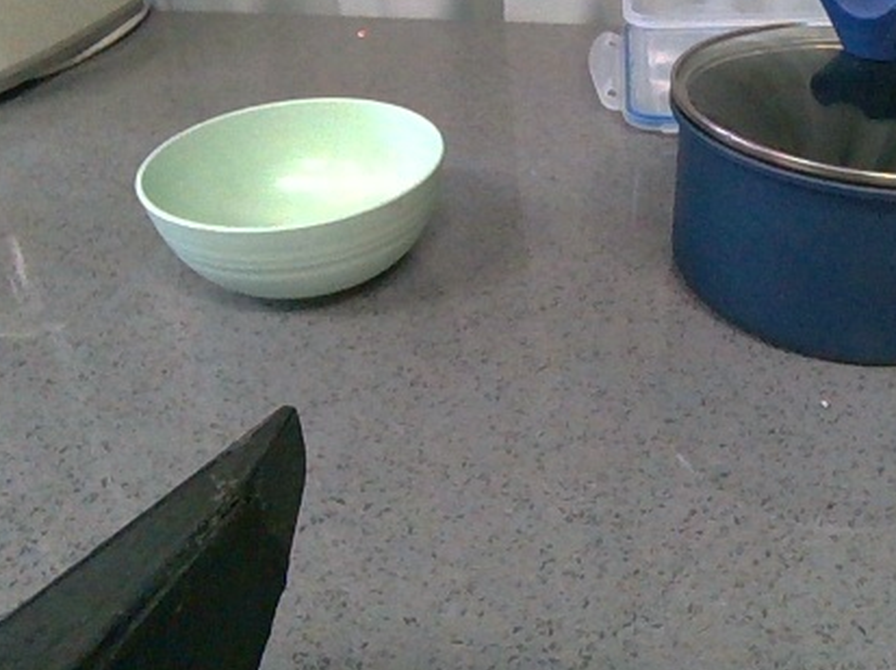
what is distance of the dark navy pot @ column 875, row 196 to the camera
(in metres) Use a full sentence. The z-distance from the camera to the dark navy pot @ column 875, row 196 is 0.293 m.
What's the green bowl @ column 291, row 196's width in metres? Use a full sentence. The width of the green bowl @ column 291, row 196 is 0.120 m.
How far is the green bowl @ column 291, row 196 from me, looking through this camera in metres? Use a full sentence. Relative to the camera, the green bowl @ column 291, row 196 sits at a depth of 0.432 m.
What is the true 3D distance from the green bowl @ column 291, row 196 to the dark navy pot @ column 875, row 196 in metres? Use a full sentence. The estimated distance from the dark navy pot @ column 875, row 196 to the green bowl @ column 291, row 196 is 0.280 m.
